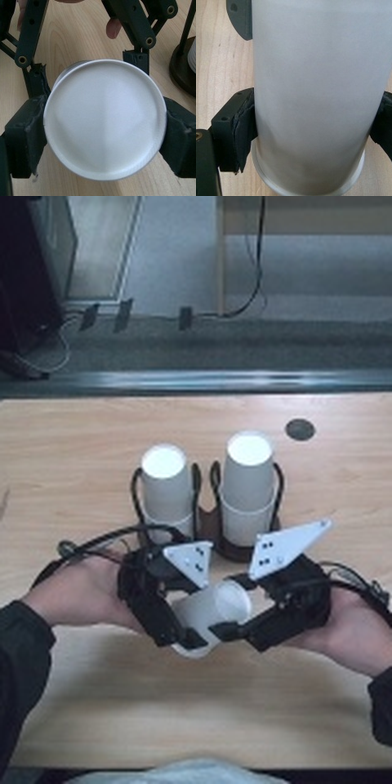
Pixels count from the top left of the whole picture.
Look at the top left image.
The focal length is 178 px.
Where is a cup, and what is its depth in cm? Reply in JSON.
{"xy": [105, 118], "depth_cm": 8.2}
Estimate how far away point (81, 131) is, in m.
0.082
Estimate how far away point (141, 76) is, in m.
0.079
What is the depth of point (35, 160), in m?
0.077
